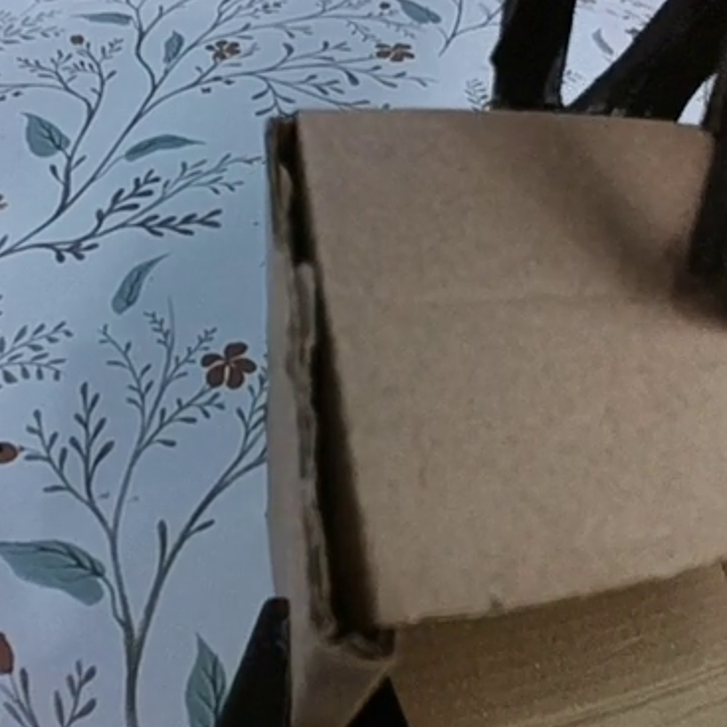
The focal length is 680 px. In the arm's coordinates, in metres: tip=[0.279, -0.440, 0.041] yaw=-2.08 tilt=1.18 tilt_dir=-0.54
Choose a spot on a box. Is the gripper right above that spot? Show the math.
Box: at (537, 458)
Spot straight below the gripper: (311, 631)
Gap right in the picture ~ 0.011 m
Gap up in the picture ~ -0.002 m
Picture right, in the arm's axes = (cos(yaw), sin(yaw)) = (cos(-2.08), sin(-2.08)) = (-0.487, -0.873)
Picture up, in the arm's axes = (-sin(yaw), cos(yaw)) = (0.873, -0.487)
Move = gap right * picture right + gap up * picture up = 0.011 * (-0.487, -0.873) + (-0.002) * (0.873, -0.487) = (-0.007, -0.009) m
Goal = tip + move = (0.279, -0.440) + (-0.007, -0.009) = (0.272, -0.449) m
Distance to move = sqrt((-0.007)**2 + (-0.009)**2) = 0.011 m
Lined up (within 0.02 m)? 0.011 < 0.02, so yes
